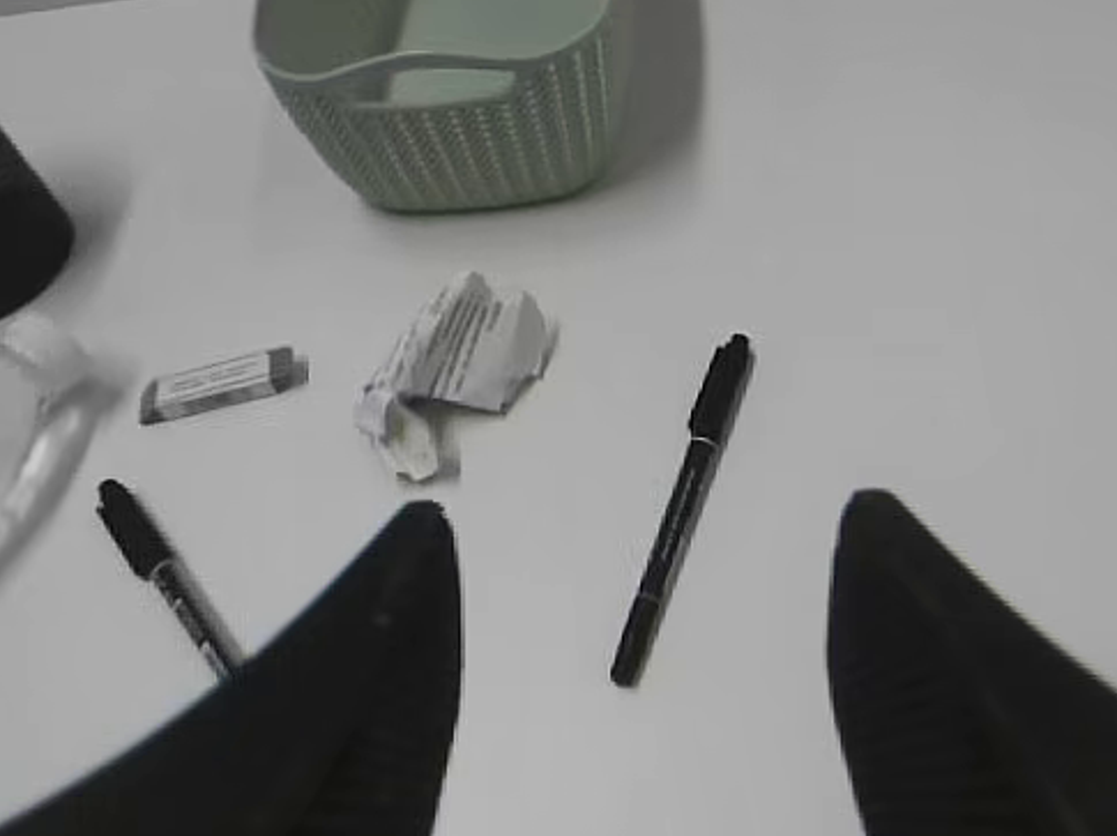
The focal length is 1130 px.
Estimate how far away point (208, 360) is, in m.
0.465
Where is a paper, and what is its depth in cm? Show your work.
Pixel: (477, 344)
Edge pixels: (376, 448), (529, 295)
Apparent size = √((529 − 376)² + (448 − 295)²) = 216 px
Real size ≈ 8.0 cm
Distance = focal length × real size / apparent size = 1130 × 8.0 / 216 = 41.9 cm
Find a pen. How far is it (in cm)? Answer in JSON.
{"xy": [712, 413], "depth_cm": 41.0}
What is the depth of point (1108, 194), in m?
0.461
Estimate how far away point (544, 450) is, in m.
0.419
